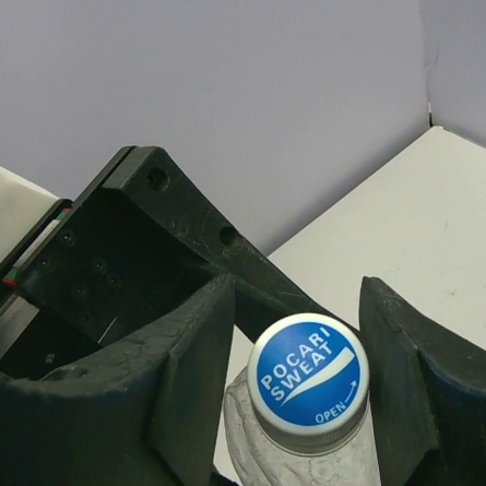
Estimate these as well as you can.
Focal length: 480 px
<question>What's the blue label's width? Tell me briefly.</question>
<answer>Maybe 2.4 cm.</answer>
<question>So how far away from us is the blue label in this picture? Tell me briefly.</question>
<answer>11.4 cm.</answer>
